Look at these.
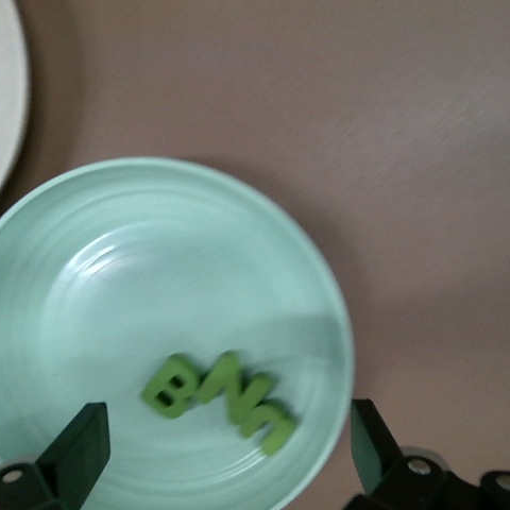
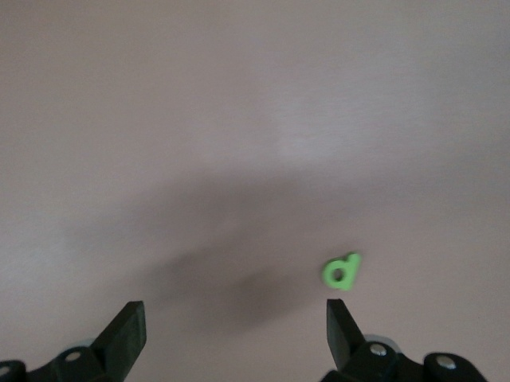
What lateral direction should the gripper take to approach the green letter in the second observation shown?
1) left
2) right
2
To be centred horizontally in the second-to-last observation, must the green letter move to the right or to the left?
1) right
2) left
1
